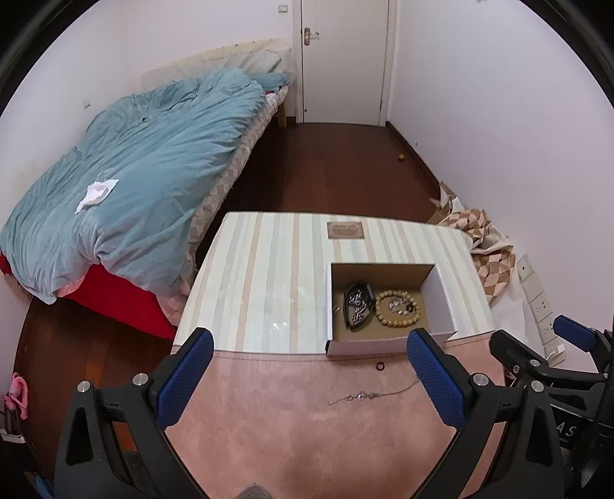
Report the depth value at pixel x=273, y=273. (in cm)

41.2

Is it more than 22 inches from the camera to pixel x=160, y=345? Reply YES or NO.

YES

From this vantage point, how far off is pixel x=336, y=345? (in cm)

27.9

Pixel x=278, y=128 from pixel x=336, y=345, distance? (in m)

2.257

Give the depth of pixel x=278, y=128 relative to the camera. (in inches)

79.7

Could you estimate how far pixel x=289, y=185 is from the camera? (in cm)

135.3

